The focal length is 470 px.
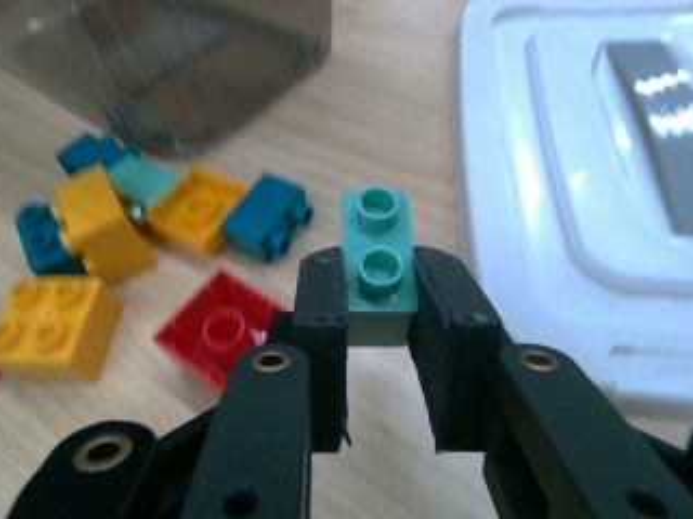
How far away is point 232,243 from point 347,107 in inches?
3.91

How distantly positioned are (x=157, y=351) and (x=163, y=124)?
98 mm

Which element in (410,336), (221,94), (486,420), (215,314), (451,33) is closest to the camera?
(486,420)

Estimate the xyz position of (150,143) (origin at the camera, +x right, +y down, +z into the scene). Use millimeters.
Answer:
(-88, -52, 210)

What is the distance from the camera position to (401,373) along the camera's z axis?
0.155m

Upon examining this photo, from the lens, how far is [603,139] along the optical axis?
19.9 centimetres

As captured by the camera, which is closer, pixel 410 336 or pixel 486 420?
pixel 486 420

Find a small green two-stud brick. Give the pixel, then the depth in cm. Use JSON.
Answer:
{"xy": [380, 264], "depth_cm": 9.9}

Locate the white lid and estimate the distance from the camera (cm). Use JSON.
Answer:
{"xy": [639, 163], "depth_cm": 19.0}

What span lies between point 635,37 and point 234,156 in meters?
0.212

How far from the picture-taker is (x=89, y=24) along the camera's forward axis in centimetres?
15.8

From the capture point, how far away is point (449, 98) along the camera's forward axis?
23.6 centimetres

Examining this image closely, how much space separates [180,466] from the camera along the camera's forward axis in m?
0.064

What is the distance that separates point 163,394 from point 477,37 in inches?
8.92

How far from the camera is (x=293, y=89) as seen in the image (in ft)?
0.812

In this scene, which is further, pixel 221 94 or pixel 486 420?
pixel 221 94

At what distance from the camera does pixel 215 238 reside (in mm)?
182

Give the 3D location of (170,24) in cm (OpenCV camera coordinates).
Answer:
(-6.4, -8.6, 17.0)

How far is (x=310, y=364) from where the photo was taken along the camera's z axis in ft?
0.250
